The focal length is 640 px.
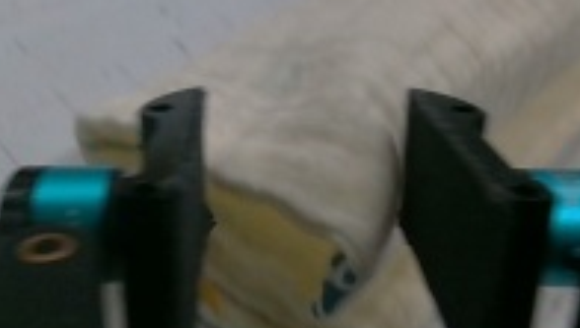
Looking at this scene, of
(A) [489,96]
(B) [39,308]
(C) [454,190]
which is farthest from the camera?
(A) [489,96]

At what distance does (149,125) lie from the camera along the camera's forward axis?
8.9cm

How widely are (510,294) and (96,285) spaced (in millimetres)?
48

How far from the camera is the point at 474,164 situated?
8.4 centimetres

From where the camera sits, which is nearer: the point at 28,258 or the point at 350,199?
the point at 28,258

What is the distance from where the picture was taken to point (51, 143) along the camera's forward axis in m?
0.153

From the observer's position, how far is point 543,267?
78 mm

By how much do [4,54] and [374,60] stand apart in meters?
0.100

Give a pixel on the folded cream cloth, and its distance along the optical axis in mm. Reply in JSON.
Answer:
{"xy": [504, 25], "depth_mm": 163}

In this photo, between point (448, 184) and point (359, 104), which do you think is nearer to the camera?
point (448, 184)

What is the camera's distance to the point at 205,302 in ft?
0.381

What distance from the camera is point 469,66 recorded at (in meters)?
0.146

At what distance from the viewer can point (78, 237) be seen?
2.64 inches

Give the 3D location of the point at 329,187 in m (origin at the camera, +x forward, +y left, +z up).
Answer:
(0.098, -0.006, -0.003)

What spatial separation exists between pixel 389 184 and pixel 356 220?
1.1cm

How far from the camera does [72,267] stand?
0.062 meters

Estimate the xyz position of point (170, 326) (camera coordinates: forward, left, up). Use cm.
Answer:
(7.7, 1.4, -1.9)

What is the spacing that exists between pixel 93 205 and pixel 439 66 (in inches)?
3.52
